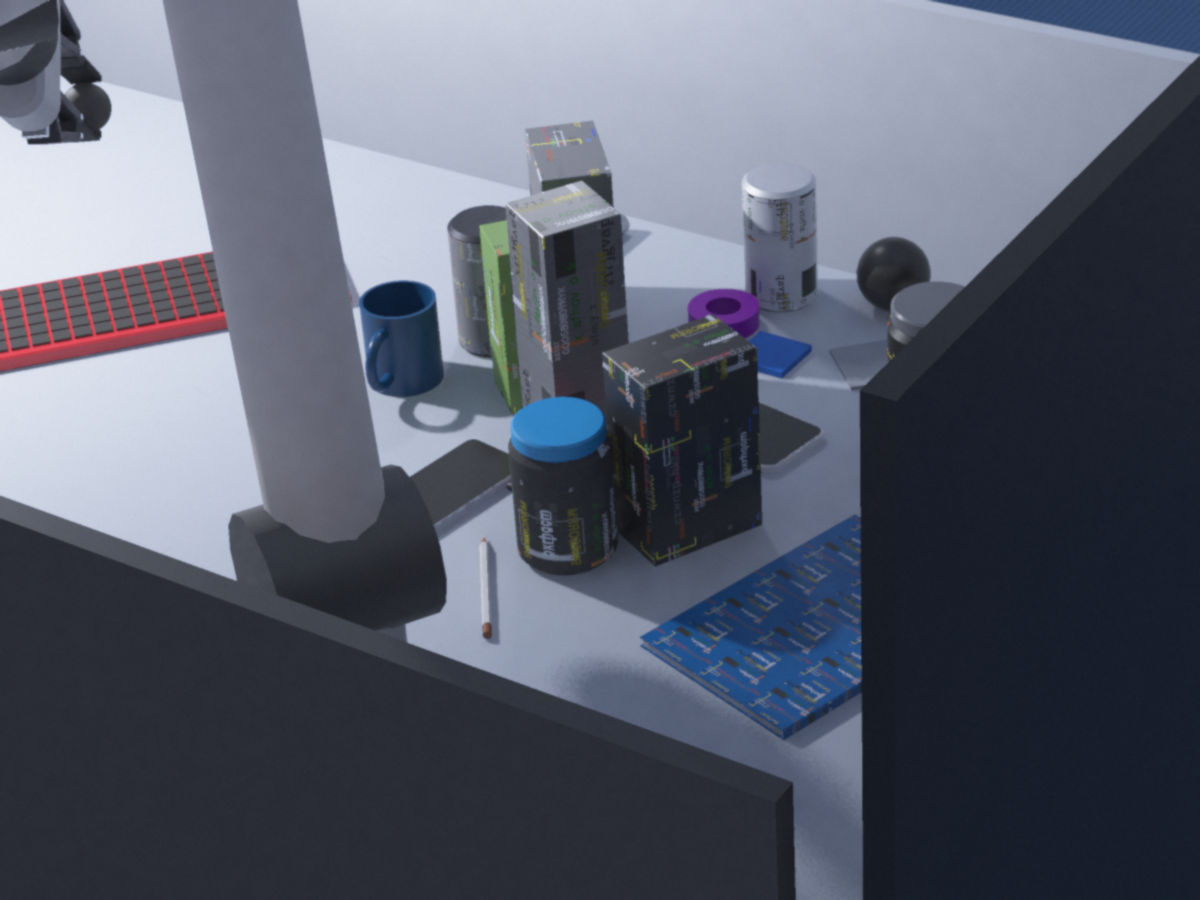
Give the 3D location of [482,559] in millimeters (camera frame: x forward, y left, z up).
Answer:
(2141, 93, -86)

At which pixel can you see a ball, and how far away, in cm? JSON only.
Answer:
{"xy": [91, 102], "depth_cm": 211.5}

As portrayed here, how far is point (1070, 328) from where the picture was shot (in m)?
1.49

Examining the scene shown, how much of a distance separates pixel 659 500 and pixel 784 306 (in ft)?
1.31

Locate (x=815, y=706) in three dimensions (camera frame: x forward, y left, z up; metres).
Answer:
(1.960, -0.156, -0.185)

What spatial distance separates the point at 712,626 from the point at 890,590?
2.234 feet

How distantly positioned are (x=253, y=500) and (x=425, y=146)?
88.8 cm

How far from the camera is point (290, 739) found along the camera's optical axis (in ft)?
5.66

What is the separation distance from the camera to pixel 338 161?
275.2 centimetres

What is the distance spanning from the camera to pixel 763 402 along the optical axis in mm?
2324

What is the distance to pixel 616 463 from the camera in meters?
2.13

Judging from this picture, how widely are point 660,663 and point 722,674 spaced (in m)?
0.05

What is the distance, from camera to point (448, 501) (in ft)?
7.25

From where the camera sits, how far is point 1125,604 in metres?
1.70

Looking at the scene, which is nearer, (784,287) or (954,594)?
(954,594)

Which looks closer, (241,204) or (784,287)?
(241,204)

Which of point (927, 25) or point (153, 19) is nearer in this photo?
point (927, 25)

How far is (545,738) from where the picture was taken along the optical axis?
1.58 m

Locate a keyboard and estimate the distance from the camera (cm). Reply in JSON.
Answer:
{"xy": [110, 310], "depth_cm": 249.4}
